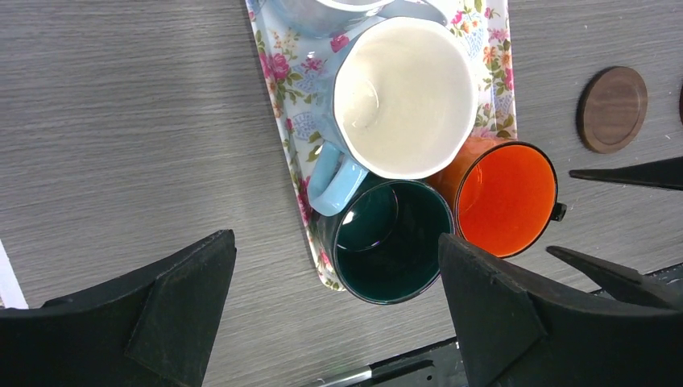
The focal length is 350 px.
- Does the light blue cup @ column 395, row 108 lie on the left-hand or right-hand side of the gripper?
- right
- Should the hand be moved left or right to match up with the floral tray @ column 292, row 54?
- left
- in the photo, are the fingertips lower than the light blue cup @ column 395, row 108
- yes
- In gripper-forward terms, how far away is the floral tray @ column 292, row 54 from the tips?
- 17.2 centimetres
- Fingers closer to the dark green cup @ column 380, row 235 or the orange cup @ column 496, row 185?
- the dark green cup
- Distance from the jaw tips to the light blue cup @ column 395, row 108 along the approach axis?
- 13.1 centimetres
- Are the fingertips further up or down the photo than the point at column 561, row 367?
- up
